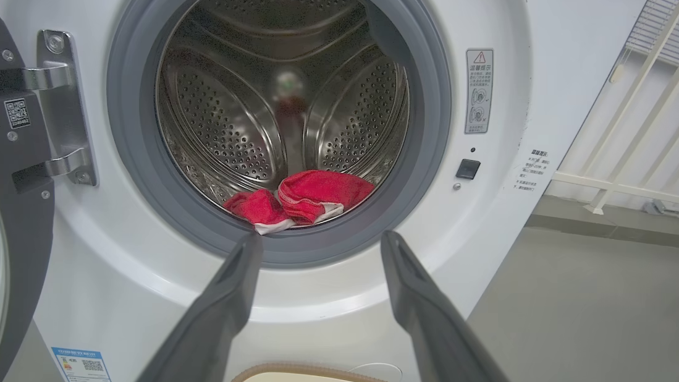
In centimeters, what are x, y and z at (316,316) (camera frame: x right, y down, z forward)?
(-3.0, 16.9, 39.6)

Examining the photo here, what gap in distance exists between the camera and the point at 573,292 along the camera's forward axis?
0.992m

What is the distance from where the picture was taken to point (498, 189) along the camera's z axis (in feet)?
1.119

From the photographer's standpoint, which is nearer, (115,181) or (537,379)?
(115,181)

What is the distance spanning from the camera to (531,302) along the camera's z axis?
905mm

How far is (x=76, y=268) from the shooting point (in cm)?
30.4

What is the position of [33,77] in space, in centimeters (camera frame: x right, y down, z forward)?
(-23.0, -8.6, 20.0)

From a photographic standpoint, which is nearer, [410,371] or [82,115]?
[82,115]

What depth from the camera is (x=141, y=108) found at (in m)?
0.260

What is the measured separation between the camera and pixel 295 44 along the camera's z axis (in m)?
0.501

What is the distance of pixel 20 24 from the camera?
0.201 metres

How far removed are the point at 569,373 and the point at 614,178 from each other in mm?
1153

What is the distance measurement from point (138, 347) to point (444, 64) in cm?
50.1

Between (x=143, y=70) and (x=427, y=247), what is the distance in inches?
14.11

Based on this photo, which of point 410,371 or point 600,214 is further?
point 600,214

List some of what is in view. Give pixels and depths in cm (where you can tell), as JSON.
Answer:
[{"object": "blue label", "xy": [81, 366], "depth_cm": 38.3}, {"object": "steel drum", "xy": [270, 101]}]

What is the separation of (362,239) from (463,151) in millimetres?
151

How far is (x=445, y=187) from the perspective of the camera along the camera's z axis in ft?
1.144
